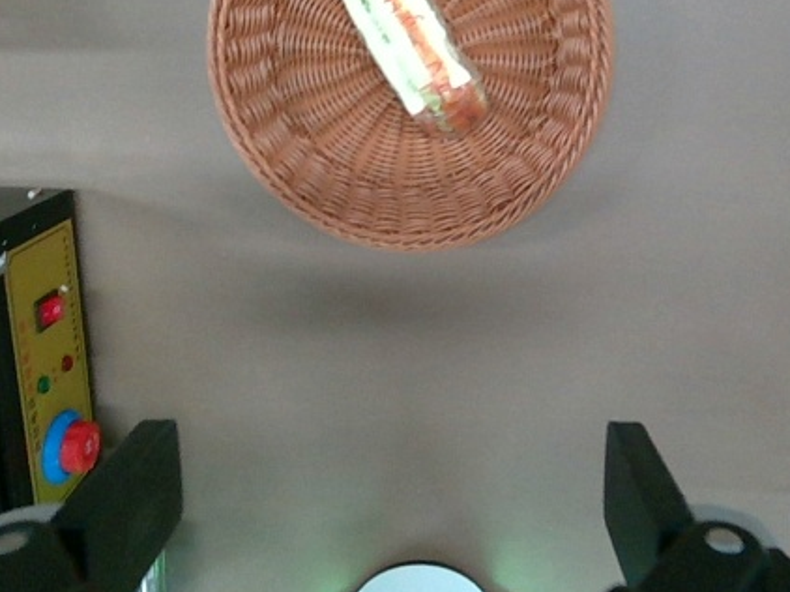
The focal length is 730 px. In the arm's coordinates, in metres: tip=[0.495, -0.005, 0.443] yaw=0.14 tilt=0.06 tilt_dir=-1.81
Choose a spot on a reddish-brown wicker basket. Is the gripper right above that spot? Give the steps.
Reddish-brown wicker basket: at (274, 124)
Where the gripper would land: (446, 146)
Offset right in the picture ≈ -0.134 m
Offset up in the picture ≈ 0.020 m
Picture right, in the arm's axes = (cos(yaw), sin(yaw)) = (cos(0.14), sin(0.14)) = (0.990, 0.140)
Picture up, in the arm's axes = (-sin(yaw), cos(yaw)) = (-0.140, 0.990)
Move = offset right · picture right + offset up · picture up = -0.134 · (0.990, 0.140) + 0.020 · (-0.140, 0.990) = (-0.135, 0.001) m
New position = tip + move = (0.495, -0.005) + (-0.135, 0.001) = (0.360, -0.004) m
Distance to move = √((-0.135)² + 0.001²) = 0.135 m
Lined up (within 0.02 m)? 0.135 ≥ 0.02, so no
